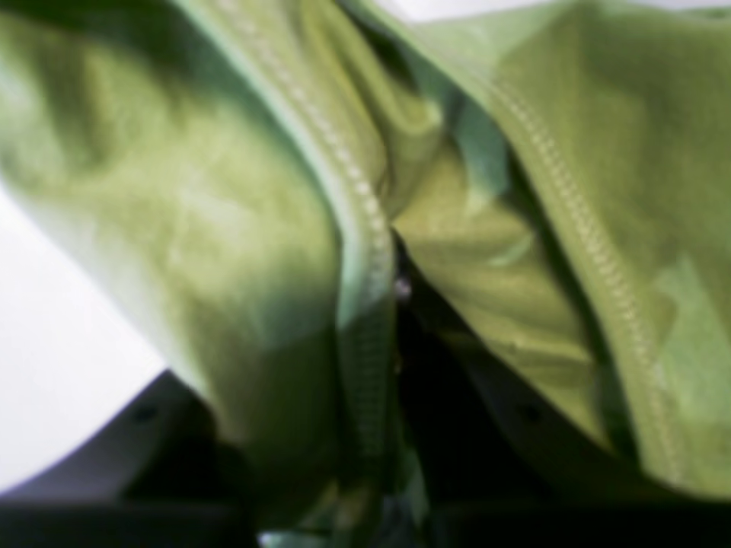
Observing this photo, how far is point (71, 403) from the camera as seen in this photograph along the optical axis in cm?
15.2

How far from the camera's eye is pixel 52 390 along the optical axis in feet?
0.49

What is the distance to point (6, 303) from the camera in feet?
0.44

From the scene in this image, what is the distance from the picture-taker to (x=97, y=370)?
0.463 feet

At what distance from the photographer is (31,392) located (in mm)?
153
